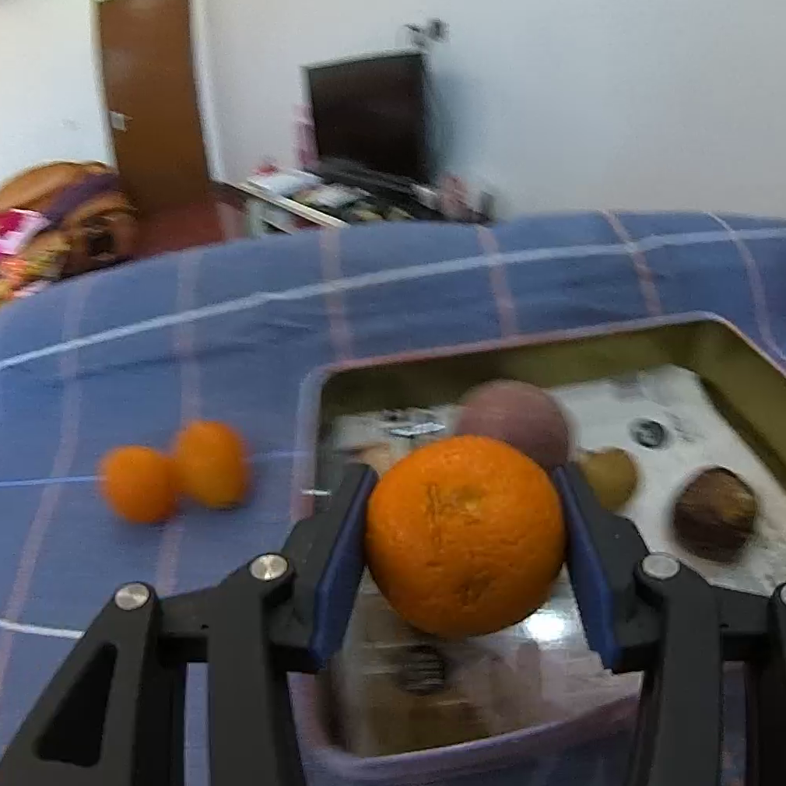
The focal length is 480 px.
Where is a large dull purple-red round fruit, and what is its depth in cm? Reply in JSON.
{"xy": [521, 415], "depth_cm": 16.1}
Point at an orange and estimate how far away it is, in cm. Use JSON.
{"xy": [465, 538], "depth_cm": 8.7}
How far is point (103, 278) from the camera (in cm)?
24.4
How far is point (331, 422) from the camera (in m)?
0.202
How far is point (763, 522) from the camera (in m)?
0.164
